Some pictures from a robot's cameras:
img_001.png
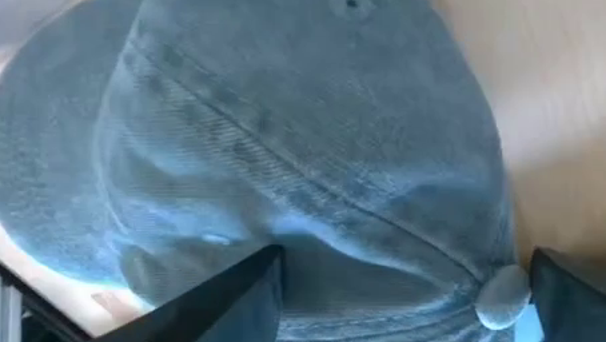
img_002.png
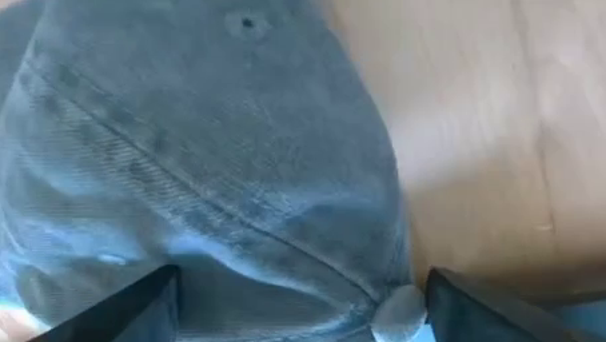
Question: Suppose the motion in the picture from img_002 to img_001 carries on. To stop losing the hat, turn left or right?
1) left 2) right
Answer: 2

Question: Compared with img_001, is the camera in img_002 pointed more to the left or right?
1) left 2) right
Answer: 2

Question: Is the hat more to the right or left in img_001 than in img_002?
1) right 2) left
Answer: 1

